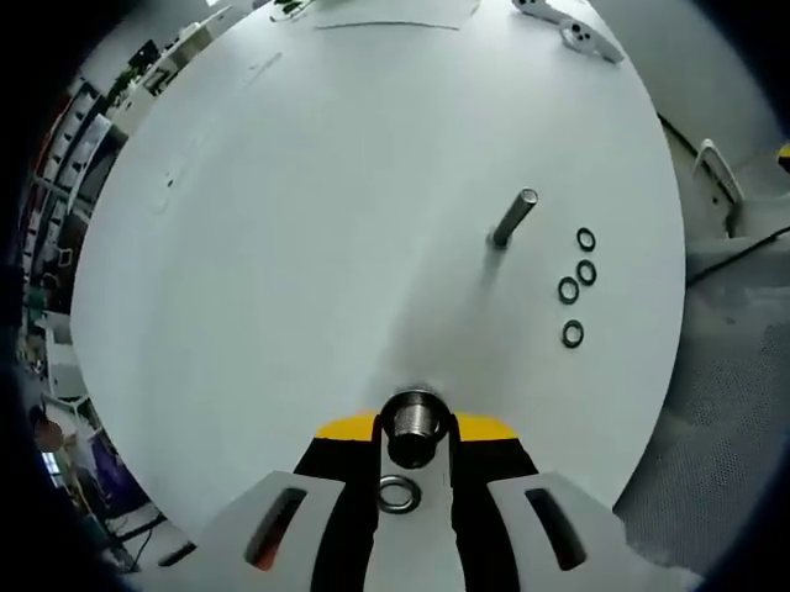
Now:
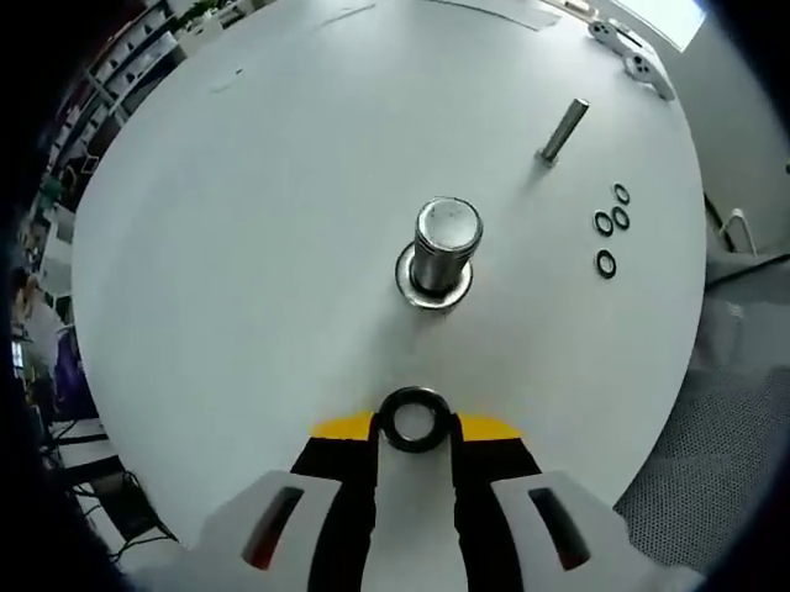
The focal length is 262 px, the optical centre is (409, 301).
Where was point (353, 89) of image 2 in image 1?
[284, 203]
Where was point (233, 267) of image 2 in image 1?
[255, 418]
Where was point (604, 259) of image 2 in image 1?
[571, 330]
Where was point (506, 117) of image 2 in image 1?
[449, 194]
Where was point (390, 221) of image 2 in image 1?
[367, 365]
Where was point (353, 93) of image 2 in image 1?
[286, 209]
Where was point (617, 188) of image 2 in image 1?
[581, 233]
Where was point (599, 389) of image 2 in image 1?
[575, 437]
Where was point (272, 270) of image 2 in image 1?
[288, 420]
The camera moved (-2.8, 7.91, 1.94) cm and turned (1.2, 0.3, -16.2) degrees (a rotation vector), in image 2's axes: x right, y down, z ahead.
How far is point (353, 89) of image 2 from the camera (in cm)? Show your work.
Match in image 1: (284, 203)
Lens distortion: too large to triangulate
Depth ≈ 16.2 cm
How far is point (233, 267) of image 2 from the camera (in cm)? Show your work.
Match in image 1: (255, 418)
Lens distortion: too large to triangulate
Depth ≈ 13.9 cm
